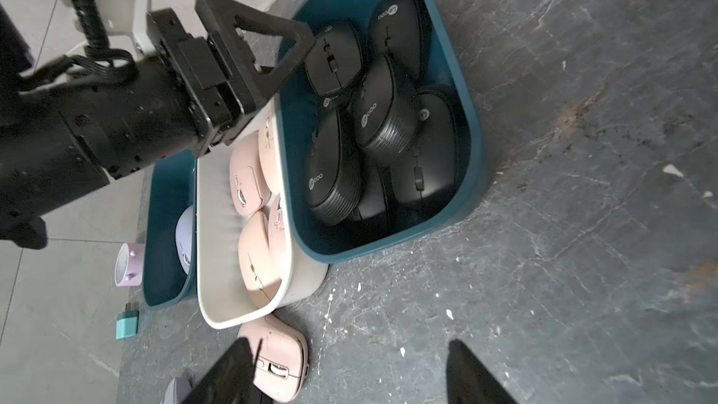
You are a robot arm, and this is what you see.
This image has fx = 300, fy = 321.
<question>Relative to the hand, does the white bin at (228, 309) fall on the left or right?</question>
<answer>left</answer>
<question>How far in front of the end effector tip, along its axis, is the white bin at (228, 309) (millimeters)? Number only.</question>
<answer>174</answer>
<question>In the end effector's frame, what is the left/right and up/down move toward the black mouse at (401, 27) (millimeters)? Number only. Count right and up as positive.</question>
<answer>+41, +86</answer>
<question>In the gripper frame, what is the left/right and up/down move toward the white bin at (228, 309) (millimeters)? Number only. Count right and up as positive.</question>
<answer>-140, -177</answer>
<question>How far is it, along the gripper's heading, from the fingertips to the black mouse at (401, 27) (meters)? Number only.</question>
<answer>0.227</answer>
